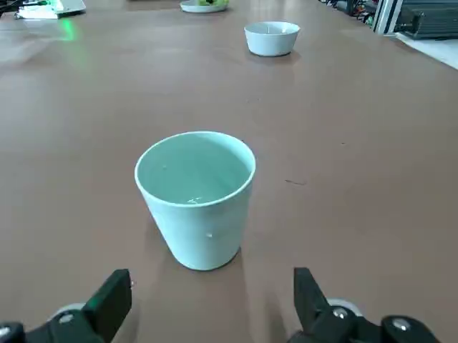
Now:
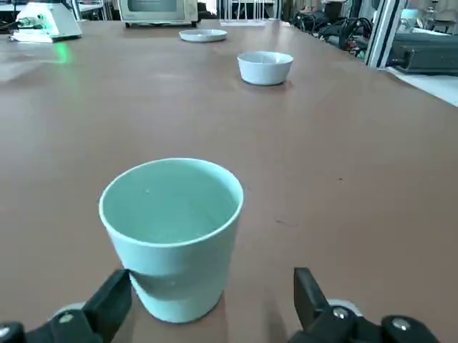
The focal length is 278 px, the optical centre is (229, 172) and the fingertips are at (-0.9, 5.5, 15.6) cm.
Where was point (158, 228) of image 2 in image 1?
[180, 193]
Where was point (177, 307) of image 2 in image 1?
[203, 255]
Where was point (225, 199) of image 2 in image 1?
[238, 166]
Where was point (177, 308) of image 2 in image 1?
[203, 256]
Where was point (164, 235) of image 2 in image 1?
[185, 198]
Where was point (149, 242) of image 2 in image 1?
[175, 203]
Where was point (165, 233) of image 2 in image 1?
[185, 197]
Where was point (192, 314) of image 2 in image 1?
[214, 263]
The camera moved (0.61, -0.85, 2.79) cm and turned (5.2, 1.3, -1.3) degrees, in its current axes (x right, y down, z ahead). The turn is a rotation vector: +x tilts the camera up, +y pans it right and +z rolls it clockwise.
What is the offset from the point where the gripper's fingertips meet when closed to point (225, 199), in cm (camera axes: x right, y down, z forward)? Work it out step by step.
Same point in image 1: (238, 166)
Lens distortion: small
Without the rotation = (238, 166) rotated by (-5.2, -1.3, 1.3) degrees = (232, 191)
Parallax in y = 191 - 199 = -8 px, too small to triangulate
Depth by eye: about 16.4 cm
Right of the camera = (x - centre x) * depth / focal length = (225 - 229) * 16.4 / 278 = -0.2 cm
Down from the camera = (y - centre y) * depth / focal length = (199 - 172) * 16.4 / 278 = 1.6 cm
From the fingertips = (right, down, depth) - fingertips = (-0.2, 1.6, 16.4) - (-0.9, 5.5, 15.6) = (0.7, -3.9, 0.8) cm
Is that point where the fingertips would close? no
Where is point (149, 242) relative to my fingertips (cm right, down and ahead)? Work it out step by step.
Same point in image 1: (175, 203)
Lens distortion: small
Without the rotation = (175, 203) rotated by (-5.2, -1.3, 1.3) degrees = (167, 228)
Parallax in x = 167 - 149 = 18 px
Pixels from centre = 167 - 229 = -62 px
Depth = (focal length * move right - pixels from centre * move ahead) / parallax = (278 * 0.61 - (-62) * 2.79) / 18 = (169.58 - (-172.98)) / 18 = 342.56 / 18 = 19.0 cm
Right of the camera = (x - centre x) * depth / focal length = (149 - 229) * 19.0 / 278 = -5.5 cm
Down from the camera = (y - centre y) * depth / focal length = (242 - 172) * 19.0 / 278 = 4.8 cm
From the fingertips = (right, down, depth) - fingertips = (-5.5, 4.8, 19.0) - (-0.9, 5.5, 15.6) = (-4.6, -0.7, 3.4) cm
Is that point where the fingertips would close? no
